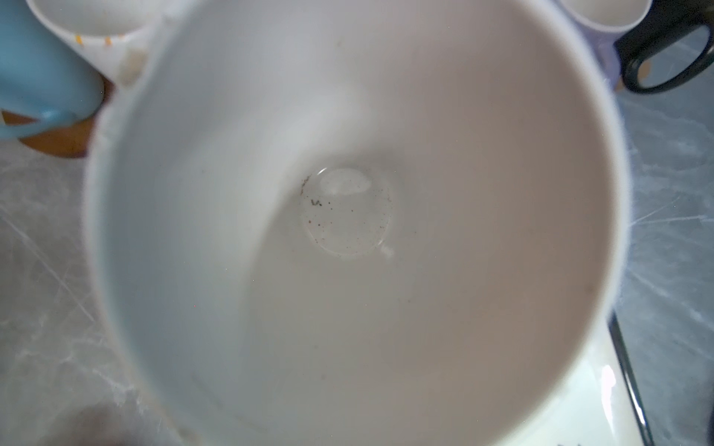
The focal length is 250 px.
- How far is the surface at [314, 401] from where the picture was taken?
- About 6.8 centimeters.
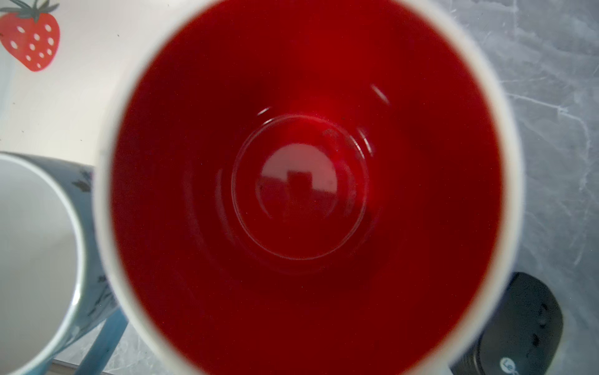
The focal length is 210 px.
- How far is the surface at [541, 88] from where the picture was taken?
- About 18.9 centimeters.
